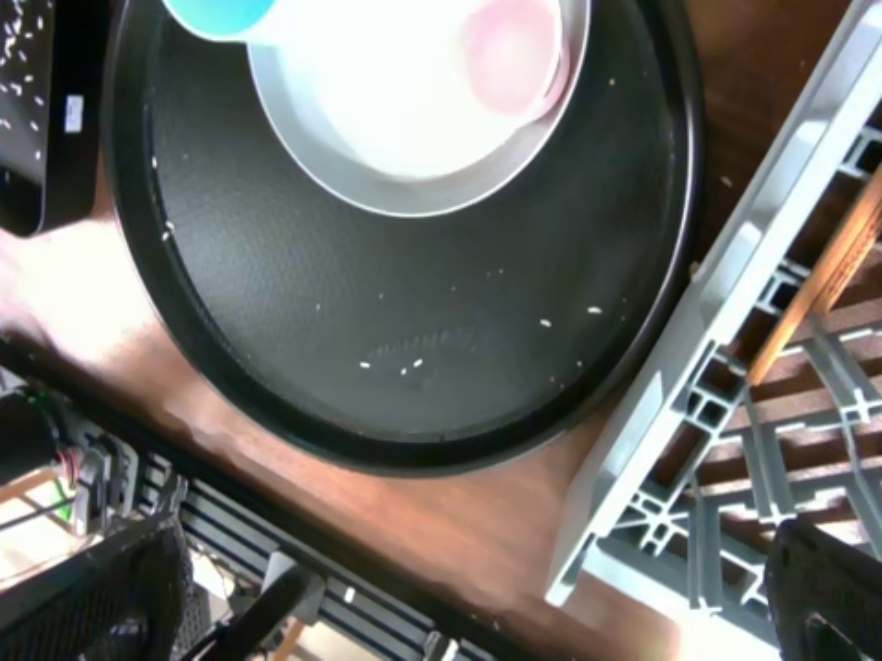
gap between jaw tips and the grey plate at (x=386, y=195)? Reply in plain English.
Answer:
From the fingertips, the distance to the grey plate at (x=386, y=195) comes to 10.5 in.
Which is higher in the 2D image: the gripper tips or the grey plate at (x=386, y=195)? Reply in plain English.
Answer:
In the 2D image, the grey plate at (x=386, y=195) appears higher than the gripper tips.
